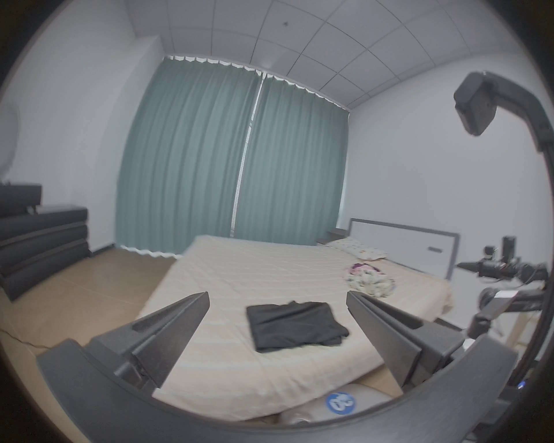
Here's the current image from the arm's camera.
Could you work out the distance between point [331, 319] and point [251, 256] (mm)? ~759 millimetres.
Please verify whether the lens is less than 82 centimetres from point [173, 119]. No.
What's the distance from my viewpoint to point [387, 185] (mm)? ~1603 millimetres.
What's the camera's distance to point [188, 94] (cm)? ~146.4 centimetres.
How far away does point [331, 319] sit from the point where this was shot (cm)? ~45.9 centimetres.
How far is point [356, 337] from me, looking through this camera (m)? ~0.382 metres.
